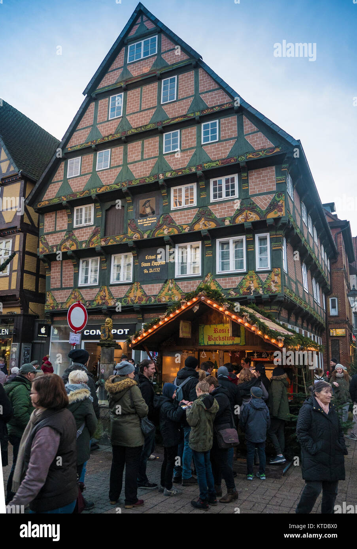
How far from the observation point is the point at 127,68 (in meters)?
21.1

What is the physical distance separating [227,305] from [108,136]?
1388 cm

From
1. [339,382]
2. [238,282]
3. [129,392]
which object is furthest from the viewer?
[238,282]

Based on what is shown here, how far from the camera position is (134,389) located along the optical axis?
19.0 ft

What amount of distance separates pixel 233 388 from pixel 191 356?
906mm

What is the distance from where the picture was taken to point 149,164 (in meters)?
19.4

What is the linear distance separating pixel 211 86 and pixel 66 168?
8.26m

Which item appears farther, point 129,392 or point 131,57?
point 131,57

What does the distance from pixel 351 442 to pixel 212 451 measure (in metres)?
6.19

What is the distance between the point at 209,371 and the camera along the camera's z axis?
8.27 m

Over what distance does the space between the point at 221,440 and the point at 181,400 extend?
0.84 meters

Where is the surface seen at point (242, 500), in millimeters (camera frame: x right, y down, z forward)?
(906, 3200, 6121)

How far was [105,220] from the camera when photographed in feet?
66.5

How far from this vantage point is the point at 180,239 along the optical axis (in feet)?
59.8

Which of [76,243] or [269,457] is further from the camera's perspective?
[76,243]

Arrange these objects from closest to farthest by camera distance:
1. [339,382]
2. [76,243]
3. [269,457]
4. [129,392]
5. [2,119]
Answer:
[129,392] → [269,457] → [339,382] → [76,243] → [2,119]

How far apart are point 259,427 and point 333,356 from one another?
77.8 feet

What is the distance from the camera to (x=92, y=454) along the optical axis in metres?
8.73

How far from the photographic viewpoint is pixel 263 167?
16922mm

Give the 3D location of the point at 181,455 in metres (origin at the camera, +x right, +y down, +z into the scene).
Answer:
(0.05, 3.04, 7.25)

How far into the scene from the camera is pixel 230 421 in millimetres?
6344

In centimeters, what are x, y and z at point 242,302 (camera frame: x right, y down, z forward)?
(245, 107, 1655)

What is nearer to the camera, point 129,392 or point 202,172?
point 129,392
